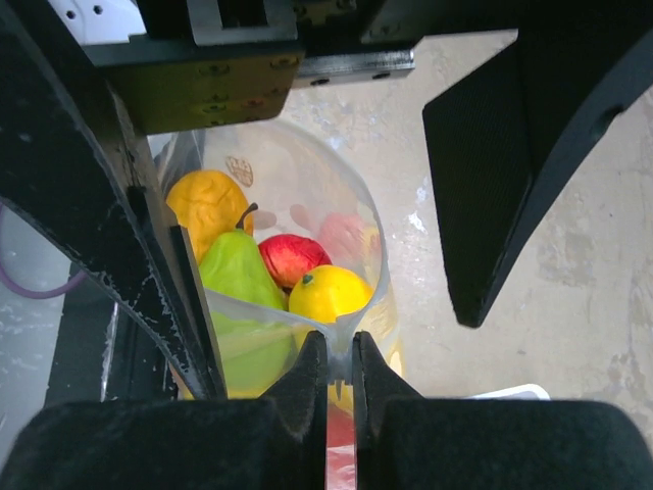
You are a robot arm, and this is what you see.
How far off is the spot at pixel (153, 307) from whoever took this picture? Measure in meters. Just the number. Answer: 0.097
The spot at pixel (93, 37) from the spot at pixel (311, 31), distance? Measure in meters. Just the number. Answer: 0.299
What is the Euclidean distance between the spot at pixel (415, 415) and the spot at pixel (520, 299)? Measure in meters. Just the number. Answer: 0.533
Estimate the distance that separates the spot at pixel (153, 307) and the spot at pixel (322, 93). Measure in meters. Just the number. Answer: 0.502
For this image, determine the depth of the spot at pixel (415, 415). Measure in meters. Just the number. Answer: 0.033
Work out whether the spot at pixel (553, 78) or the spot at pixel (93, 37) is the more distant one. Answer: spot at pixel (93, 37)
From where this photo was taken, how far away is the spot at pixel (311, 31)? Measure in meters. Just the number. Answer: 0.097
